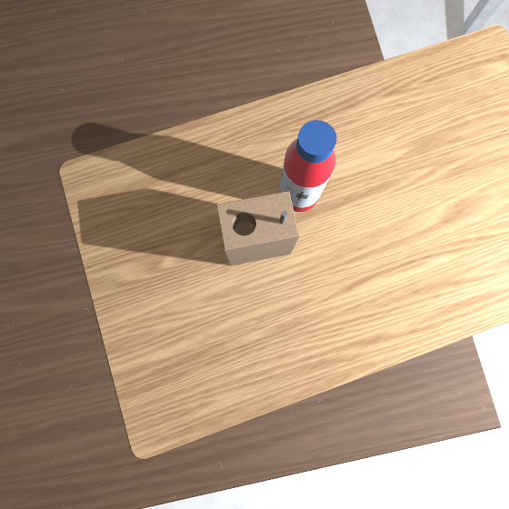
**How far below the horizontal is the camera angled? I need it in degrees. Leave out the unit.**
79

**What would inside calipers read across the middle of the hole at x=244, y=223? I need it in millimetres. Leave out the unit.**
21

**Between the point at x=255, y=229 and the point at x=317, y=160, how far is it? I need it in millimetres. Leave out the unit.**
75

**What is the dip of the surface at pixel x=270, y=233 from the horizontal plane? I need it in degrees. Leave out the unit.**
0

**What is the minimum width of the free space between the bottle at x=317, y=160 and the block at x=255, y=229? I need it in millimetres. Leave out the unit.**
12

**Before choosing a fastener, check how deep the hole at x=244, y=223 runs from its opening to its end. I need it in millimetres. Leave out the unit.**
27

